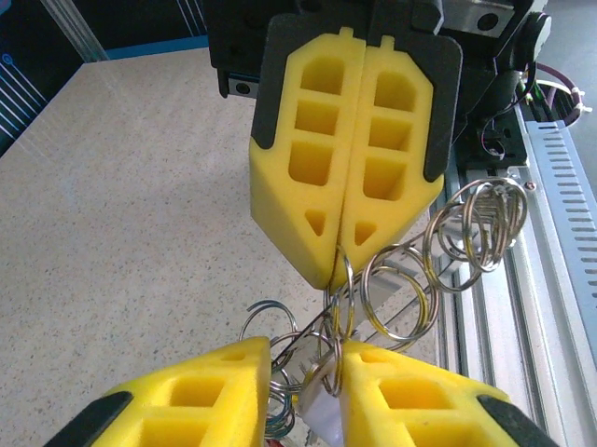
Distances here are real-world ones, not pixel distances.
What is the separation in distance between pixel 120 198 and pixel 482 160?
45.5 cm

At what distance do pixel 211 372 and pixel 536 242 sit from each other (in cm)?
35.3

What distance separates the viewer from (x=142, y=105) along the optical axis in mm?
628

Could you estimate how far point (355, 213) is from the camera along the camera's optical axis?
0.295 feet

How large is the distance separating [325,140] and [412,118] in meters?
0.02

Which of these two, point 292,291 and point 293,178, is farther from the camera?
point 292,291

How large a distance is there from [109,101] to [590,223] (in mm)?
738

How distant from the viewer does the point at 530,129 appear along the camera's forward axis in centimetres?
41.2

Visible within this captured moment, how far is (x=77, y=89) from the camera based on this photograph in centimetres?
72.2

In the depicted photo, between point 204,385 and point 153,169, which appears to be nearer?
point 204,385

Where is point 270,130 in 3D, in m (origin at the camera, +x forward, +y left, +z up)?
(0.091, 0.007, 0.023)

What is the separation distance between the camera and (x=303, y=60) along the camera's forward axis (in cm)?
9.5

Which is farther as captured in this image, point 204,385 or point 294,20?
point 294,20

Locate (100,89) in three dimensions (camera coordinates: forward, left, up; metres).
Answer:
(0.698, 0.385, 0.259)

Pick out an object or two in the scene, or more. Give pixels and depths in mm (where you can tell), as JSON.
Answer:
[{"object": "keyring", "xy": [471, 228]}, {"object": "metal rail", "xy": [550, 234], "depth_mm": 334}]

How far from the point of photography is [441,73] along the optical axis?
0.318ft

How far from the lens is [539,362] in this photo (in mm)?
276

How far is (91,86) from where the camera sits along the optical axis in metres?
0.72
